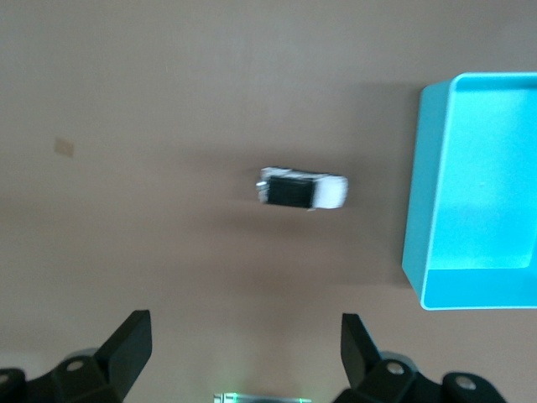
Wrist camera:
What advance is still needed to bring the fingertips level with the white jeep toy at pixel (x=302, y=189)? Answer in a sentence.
The gripper's remaining advance to be level with the white jeep toy at pixel (x=302, y=189) is 29.3cm.
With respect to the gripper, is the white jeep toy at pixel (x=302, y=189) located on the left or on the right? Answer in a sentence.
In this image, the white jeep toy at pixel (x=302, y=189) sits on the gripper's right.
